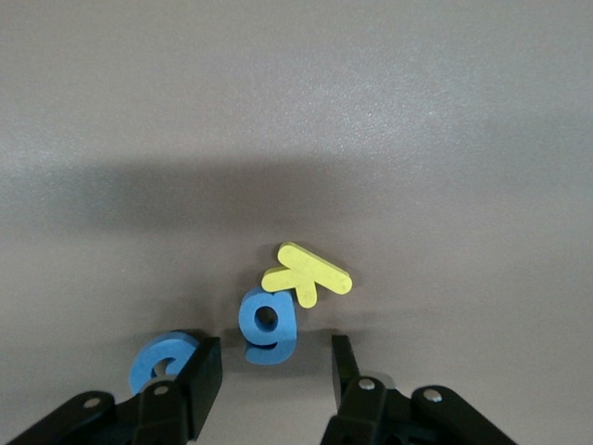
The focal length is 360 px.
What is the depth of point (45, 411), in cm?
16.2
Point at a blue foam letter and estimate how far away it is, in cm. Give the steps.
Pixel: (272, 342)
Endpoints: (239, 325), (296, 325)
Span in pixels = 296 - 239 = 57 px
Actual span: about 2.3 cm
Distance from the camera = focal length * actual span / span in pixels = 360 * 2.3 / 57 = 14.5 cm
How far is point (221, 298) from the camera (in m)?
0.153
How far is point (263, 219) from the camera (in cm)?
14.7
